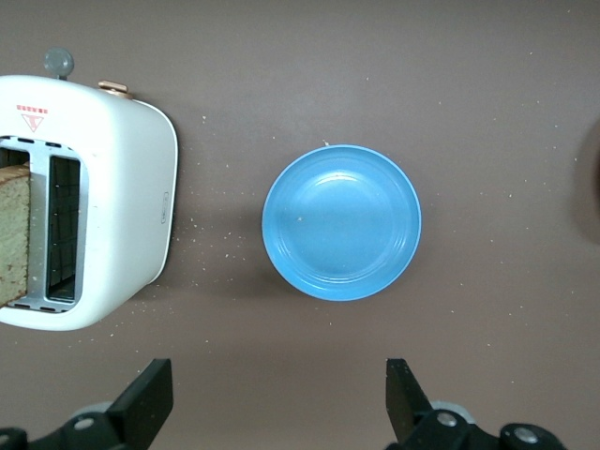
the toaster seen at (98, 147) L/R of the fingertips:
Left
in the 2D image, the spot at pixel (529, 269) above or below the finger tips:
Above
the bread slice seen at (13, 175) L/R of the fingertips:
Left
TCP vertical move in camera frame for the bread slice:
Up
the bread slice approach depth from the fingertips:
13.2cm
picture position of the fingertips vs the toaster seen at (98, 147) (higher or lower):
Lower
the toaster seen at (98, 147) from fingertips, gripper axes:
15.7cm left, 11.7cm up and 14.2cm forward
